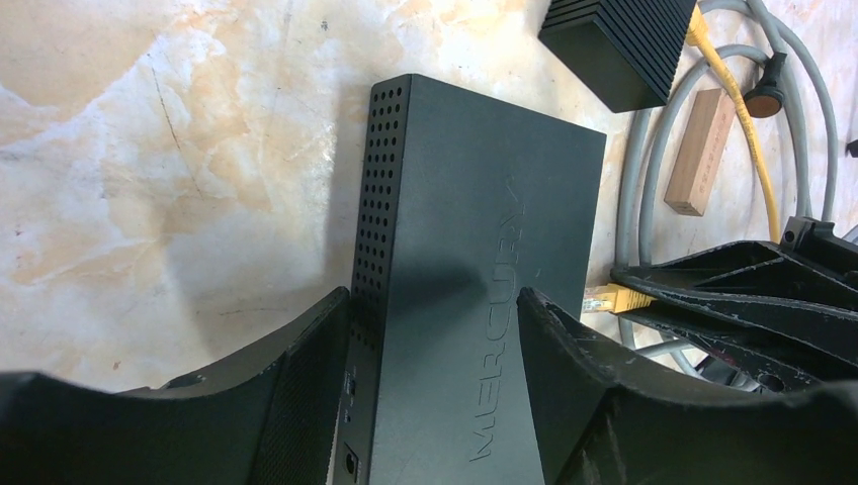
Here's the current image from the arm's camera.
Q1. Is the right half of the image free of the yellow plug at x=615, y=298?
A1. no

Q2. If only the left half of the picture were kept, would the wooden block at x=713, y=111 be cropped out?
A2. yes

